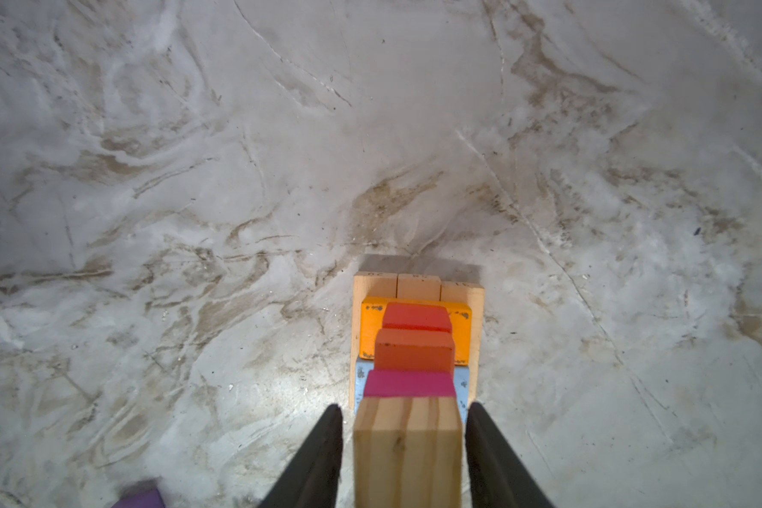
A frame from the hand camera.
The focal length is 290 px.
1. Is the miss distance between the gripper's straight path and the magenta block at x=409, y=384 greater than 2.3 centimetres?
no
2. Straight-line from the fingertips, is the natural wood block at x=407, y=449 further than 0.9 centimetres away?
yes
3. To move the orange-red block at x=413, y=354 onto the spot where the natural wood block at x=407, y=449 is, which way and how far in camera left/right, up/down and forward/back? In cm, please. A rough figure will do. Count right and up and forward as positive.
[0, -1, -3]
